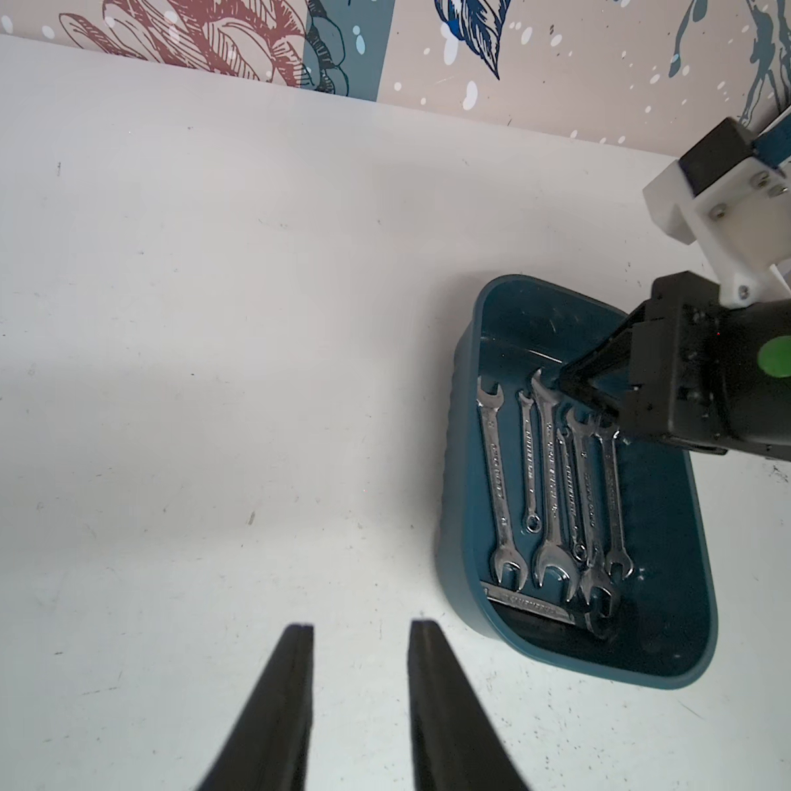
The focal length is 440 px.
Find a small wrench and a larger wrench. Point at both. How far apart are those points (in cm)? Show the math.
Small wrench: at (505, 556), depth: about 30.1 cm
Larger wrench: at (554, 558), depth: about 31.2 cm
Difference in the image plane: about 3.8 cm
Depth difference = 31.2 - 30.1 = 1.1 cm
Total distance = sqrt(difference in the image plane^2 + depth difference^2) = sqrt(3.8^2 + 1.1^2) = 4.0 cm
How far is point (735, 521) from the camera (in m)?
0.376
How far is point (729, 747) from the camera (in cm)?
29.4
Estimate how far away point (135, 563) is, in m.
0.250
